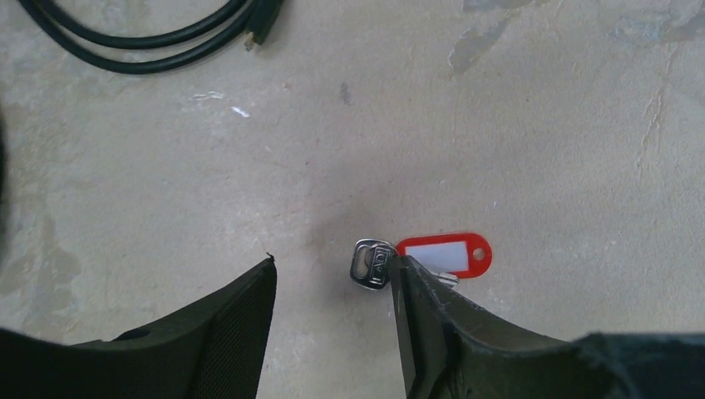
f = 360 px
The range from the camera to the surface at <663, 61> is 16.5 cm.
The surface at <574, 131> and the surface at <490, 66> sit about 5.1 cm from each other.
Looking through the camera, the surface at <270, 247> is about 18.4 cm away.
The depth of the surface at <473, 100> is 17.2 cm.
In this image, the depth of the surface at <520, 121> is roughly 17.1 cm.
